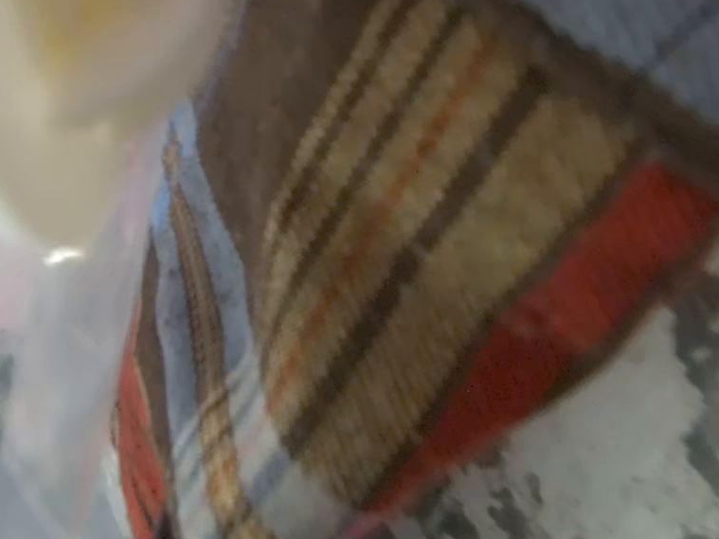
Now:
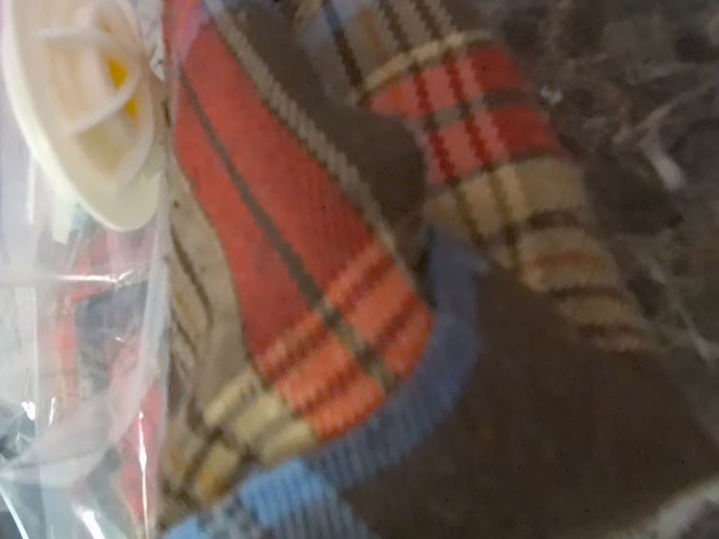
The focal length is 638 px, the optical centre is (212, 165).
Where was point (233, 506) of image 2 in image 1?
moved
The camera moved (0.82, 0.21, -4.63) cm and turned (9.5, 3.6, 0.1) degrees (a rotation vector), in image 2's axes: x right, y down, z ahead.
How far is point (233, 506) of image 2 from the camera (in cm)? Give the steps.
Same point in image 1: it moved, so can't triangulate
Depth ~ 6.6 cm
